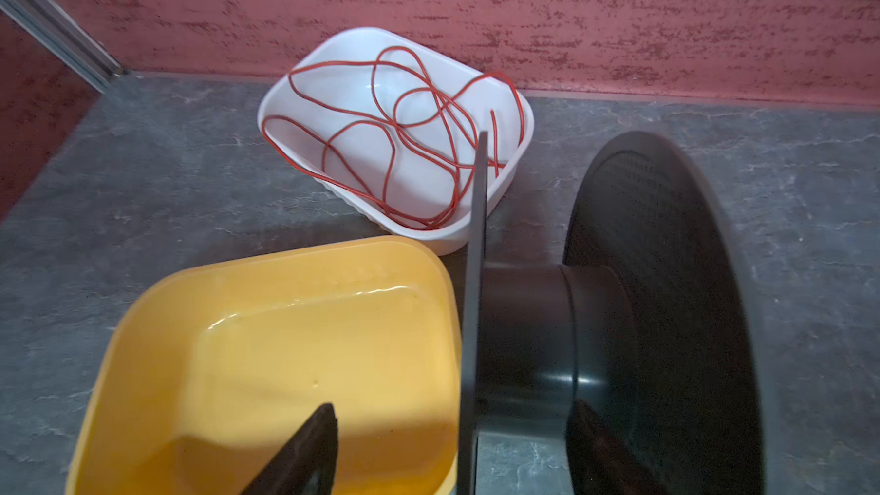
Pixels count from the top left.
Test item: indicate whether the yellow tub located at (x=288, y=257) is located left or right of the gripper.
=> Left
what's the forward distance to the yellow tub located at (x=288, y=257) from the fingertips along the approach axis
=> 15 centimetres
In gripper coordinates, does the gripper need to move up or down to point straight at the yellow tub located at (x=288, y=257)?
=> Down
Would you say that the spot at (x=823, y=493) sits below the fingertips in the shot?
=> Yes
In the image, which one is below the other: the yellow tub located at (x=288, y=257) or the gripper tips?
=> The gripper tips
